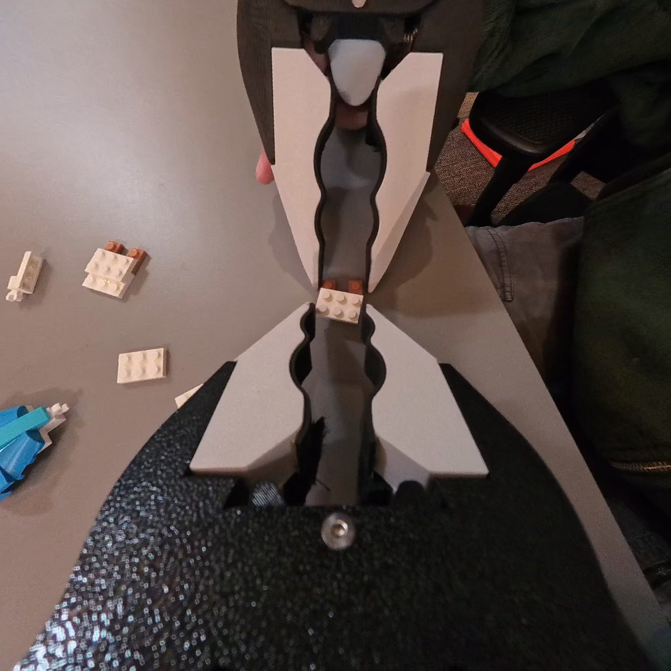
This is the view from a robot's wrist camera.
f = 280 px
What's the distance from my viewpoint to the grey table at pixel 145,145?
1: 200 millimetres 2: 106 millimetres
1
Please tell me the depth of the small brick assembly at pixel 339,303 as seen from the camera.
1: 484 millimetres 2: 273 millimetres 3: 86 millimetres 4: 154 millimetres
4
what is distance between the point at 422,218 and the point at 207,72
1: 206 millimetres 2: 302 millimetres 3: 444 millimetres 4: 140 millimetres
1
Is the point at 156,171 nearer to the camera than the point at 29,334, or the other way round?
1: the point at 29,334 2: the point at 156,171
1
